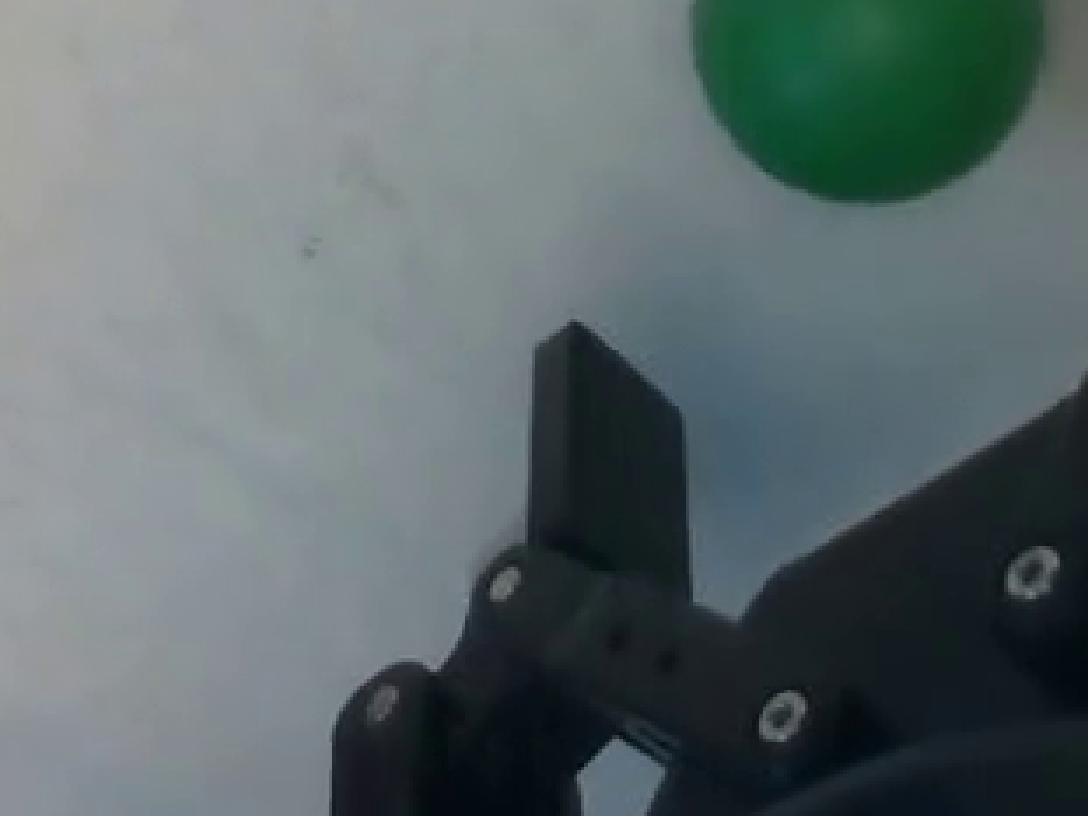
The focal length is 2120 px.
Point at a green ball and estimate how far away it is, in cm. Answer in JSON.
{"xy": [869, 19], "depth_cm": 24.9}
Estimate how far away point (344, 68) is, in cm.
29.5
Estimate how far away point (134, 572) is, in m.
0.362
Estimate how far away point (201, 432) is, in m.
0.340
